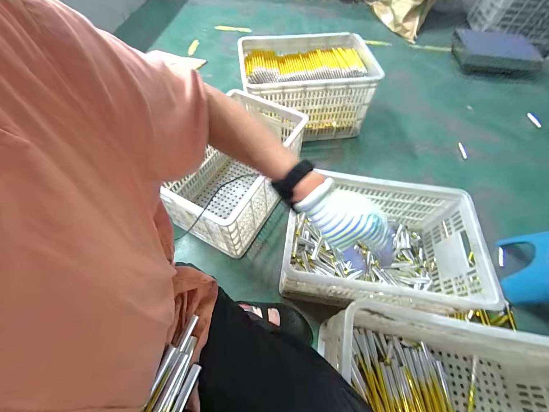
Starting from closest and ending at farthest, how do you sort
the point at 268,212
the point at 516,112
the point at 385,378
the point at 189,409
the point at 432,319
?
the point at 189,409
the point at 432,319
the point at 385,378
the point at 268,212
the point at 516,112

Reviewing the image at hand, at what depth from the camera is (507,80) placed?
1304 mm

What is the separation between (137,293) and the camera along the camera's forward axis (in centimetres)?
21.3

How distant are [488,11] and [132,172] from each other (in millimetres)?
2392

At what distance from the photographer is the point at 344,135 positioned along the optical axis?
3.622ft

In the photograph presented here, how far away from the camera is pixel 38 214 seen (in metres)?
0.14

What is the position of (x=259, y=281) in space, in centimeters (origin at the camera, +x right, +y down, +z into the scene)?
(-4.9, 24.8, 78.5)

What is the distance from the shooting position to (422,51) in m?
1.59

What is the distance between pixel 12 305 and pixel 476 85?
193.2 centimetres

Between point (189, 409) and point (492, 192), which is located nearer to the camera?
point (189, 409)

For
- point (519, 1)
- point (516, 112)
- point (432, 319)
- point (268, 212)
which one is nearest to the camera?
point (432, 319)

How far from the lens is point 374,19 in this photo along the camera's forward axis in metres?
1.80

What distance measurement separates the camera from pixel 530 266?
2.376 ft

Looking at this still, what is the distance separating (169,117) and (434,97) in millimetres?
1666

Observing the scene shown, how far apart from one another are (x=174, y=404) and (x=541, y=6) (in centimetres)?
253.5

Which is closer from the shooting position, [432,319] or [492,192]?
[432,319]

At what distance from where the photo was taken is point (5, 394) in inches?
5.25

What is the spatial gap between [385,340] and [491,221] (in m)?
0.74

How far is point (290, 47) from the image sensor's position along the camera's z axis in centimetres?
104.9

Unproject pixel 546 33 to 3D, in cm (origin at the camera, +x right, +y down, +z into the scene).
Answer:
(173.2, -109.6, 151.2)

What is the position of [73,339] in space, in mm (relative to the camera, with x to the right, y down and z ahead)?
(-134, 90, 159)

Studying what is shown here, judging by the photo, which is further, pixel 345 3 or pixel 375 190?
pixel 345 3

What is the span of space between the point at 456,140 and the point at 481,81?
23.82 inches
